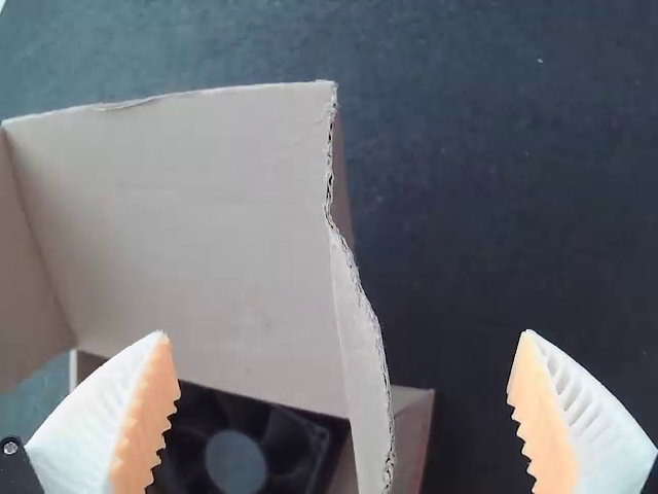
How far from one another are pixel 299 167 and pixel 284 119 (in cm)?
1.6

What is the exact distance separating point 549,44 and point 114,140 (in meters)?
0.241

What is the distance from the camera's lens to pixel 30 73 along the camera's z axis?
45.6cm

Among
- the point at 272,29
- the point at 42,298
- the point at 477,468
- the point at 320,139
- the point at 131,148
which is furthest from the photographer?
the point at 272,29

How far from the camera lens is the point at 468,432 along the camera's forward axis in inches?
11.09

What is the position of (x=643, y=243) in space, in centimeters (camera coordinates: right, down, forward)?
(16.2, -0.8, 25.8)

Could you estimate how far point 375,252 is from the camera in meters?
0.311

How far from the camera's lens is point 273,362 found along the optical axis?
211mm

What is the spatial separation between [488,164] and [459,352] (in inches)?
4.01

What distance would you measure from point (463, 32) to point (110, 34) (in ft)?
0.975

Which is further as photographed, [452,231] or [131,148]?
[452,231]

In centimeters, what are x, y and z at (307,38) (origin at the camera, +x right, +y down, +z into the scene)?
(-1.9, -14.3, 34.2)

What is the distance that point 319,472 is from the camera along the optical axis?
283 millimetres

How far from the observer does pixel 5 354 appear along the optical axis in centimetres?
21.4

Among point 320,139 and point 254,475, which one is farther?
point 254,475

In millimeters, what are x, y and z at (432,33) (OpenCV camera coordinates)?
(57, -136, 313)

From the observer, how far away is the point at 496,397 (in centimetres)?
27.9

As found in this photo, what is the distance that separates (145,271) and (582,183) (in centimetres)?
22.0

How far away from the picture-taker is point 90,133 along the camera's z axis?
7.54 inches

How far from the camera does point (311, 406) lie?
0.214 meters

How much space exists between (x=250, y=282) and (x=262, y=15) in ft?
0.785

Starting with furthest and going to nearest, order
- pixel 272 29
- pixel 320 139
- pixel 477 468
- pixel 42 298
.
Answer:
pixel 272 29, pixel 477 468, pixel 42 298, pixel 320 139
